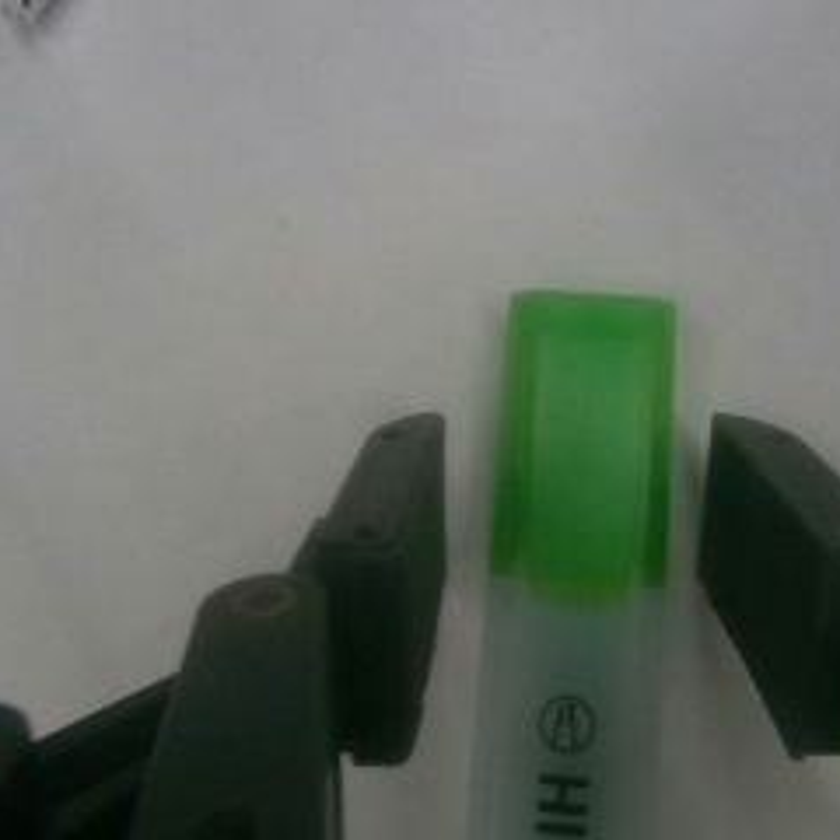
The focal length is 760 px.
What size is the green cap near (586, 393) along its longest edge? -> ~41 mm.
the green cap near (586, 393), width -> ~23 mm.
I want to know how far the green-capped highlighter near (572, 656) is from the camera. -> ~100 mm.
